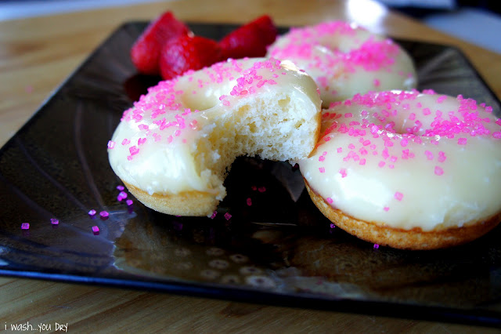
<question>closer to camera: the frosted donut @ (213, 131) or the strawberry @ (156, 42)?</question>
<answer>The frosted donut.</answer>
<question>Could you tell me how long the frosted donut @ (213, 131) is in the real world?</question>
<answer>Approximately 74mm.</answer>
<question>How far is the strawberry @ (156, 42) located from the frosted donut @ (213, 131)?</question>
<answer>Approximately 109mm.</answer>
